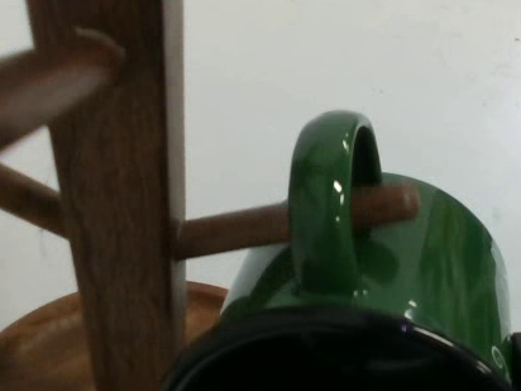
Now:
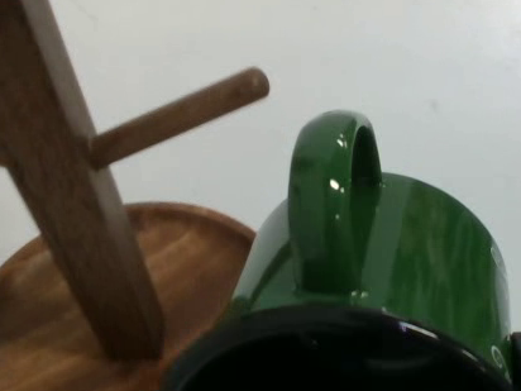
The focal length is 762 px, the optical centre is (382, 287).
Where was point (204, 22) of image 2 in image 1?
[262, 88]
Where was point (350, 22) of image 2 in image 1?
[415, 115]
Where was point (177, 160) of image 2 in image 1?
hidden
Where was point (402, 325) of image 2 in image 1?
moved
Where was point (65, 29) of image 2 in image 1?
hidden
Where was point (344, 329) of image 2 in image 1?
moved
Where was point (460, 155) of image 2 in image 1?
out of view
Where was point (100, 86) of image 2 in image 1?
hidden
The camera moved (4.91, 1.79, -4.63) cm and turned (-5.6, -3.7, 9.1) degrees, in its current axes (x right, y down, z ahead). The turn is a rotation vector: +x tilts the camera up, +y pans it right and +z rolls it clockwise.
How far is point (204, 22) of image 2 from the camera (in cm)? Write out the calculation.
Match in image 1: (262, 88)
Lens distortion: small
Without the rotation = (262, 88) rotated by (5.6, 3.7, -9.1) degrees = (273, 27)
Disparity in x = 273 - 204 = 69 px
Pixels from centre = 273 - 382 = -109 px
Depth = (focal length * move right - pixels from centre * move ahead) / disparity = (762 * 4.91 - (-109) * (-4.63)) / 69 = (3741.42 - 504.67) / 69 = 3236.75 / 69 = 46.9 cm
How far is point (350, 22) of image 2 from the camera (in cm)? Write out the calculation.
Match in image 1: (415, 115)
Lens distortion: small
Without the rotation = (415, 115) rotated by (5.6, 3.7, -9.1) degrees = (431, 27)
Disparity in x = 431 - 350 = 81 px
Pixels from centre = 431 - 382 = 49 px
Depth = (focal length * move right - pixels from centre * move ahead) / disparity = (762 * 4.91 - 49 * (-4.63)) / 81 = (3741.42 - (-226.87)) / 81 = 3968.29 / 81 = 49.0 cm
